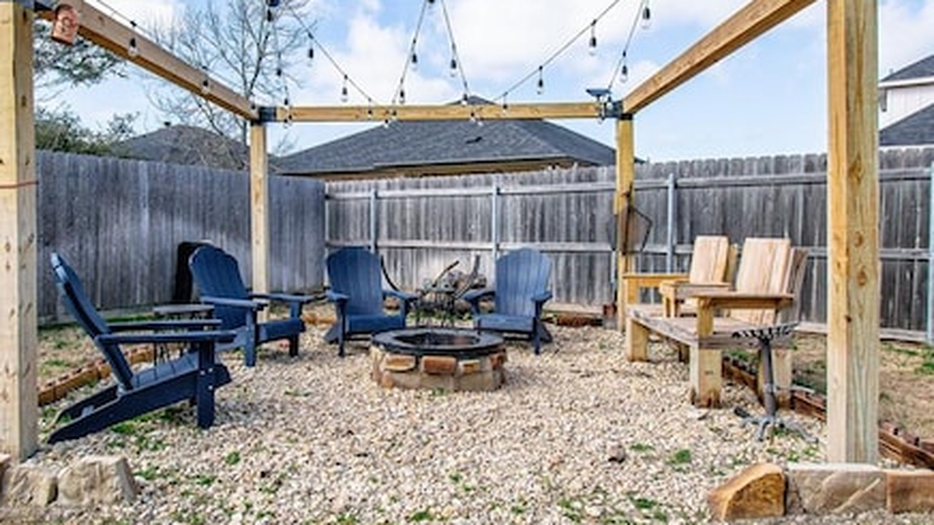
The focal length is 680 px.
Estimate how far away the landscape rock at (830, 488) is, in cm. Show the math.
Opposite edges: (786, 490), (886, 492)
True span ≈ 34.0 cm
Span in pixels = sqrt((886 - 786)^2 + (492 - 490)^2) = 100 px
Depth = focal length * true span / span in pixels = 680 * 34.0 / 100 = 231.2 cm
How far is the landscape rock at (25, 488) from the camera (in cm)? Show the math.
Opposite edges: (2, 486), (58, 486)
True span ≈ 19.6 cm
Span in pixels = 58 - 2 = 56 px
Depth = focal length * true span / span in pixels = 680 * 19.6 / 56 = 238.0 cm
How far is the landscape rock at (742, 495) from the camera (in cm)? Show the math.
Opposite edges: (708, 496), (786, 495)
True span ≈ 26.3 cm
Span in pixels = sqrt((786 - 708)^2 + (496 - 495)^2) = 78 px
Depth = focal length * true span / span in pixels = 680 * 26.3 / 78 = 229.3 cm
